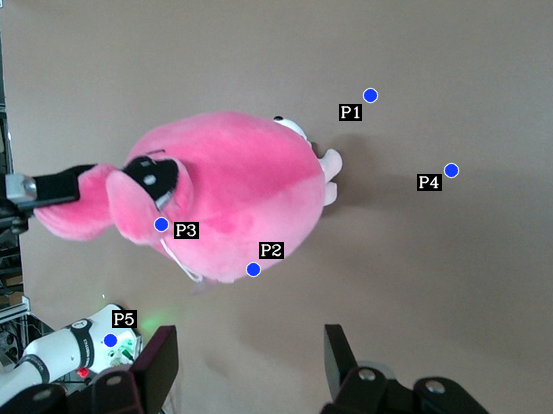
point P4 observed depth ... 20.1 inches
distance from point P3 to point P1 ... 16.4 inches
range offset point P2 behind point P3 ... 2.1 inches
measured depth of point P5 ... 37.0 inches
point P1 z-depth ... 22.0 inches
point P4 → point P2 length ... 13.7 inches
